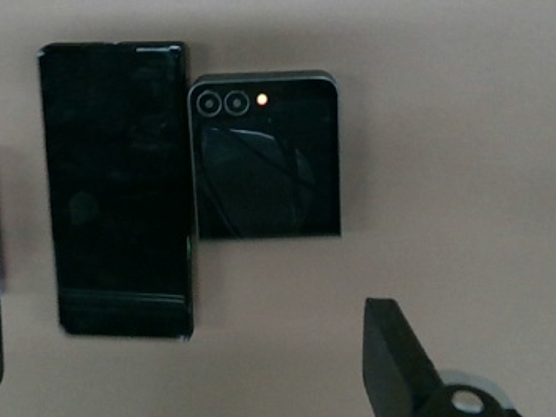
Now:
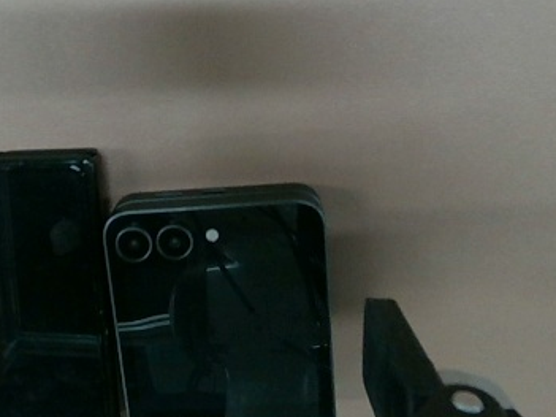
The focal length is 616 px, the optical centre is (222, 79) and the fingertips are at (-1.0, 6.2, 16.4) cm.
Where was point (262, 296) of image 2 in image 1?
[294, 143]
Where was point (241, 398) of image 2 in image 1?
[276, 218]
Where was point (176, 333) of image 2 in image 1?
[234, 168]
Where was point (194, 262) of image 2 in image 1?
[249, 116]
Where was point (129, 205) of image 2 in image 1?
[205, 78]
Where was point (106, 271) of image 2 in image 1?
[188, 123]
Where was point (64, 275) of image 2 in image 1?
[159, 124]
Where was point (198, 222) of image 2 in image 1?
[253, 89]
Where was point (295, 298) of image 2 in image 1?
[316, 145]
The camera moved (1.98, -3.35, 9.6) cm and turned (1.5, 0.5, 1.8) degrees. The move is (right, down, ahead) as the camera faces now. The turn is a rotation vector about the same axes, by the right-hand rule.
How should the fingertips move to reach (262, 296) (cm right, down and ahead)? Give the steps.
Same point in image 1: (294, 143)
Lens distortion: small
Corrected for the turn = (294, 143) rotated by (-1.5, -0.5, -1.8) degrees = (291, 157)
Parallax in y = 157 - 296 = -139 px
Pixels from centre = 157 - 79 = 78 px
Depth = (focal length × move down - pixels from centre × move ahead) / parallax = (616 × (-3.35) - 78 × 9.6) / (-139) = (-2063.6 - 748.8) / (-139) = -2812.4 / (-139) = 20.2 cm
Right of the camera = (x - centre x) × depth / focal length = (262 - 222) × 20.2 / 616 = 1.3 cm
Down from the camera = (y - centre y) × depth / focal length = (296 - 79) × 20.2 / 616 = 7.1 cm
From the fingertips = (right, down, depth) - fingertips = (1.3, 7.1, 20.2) - (-1.0, 6.2, 16.4) = (2.3, 0.9, 3.8) cm
Would closing now pinch that exact spot? no
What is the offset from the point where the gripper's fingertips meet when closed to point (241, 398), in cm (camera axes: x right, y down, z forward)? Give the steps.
Same point in image 1: (276, 218)
Lens distortion: small
Corrected for the turn = (276, 218) rotated by (-1.5, -0.5, -1.8) degrees = (276, 233)
Parallax in y = 233 - 398 = -165 px
Pixels from centre = 233 - 79 = 154 px
Depth = (focal length × move down - pixels from centre × move ahead) / parallax = (616 × (-3.35) - 154 × 9.6) / (-165) = (-2063.6 - 1478.4) / (-165) = -3542 / (-165) = 21.5 cm
Right of the camera = (x - centre x) × depth / focal length = (241 - 222) × 21.5 / 616 = 0.7 cm
Down from the camera = (y - centre y) × depth / focal length = (398 - 79) × 21.5 / 616 = 11.1 cm
From the fingertips = (right, down, depth) - fingertips = (0.7, 11.1, 21.5) - (-1.0, 6.2, 16.4) = (1.7, 4.9, 5.1) cm
Would closing now pinch that exact spot? no
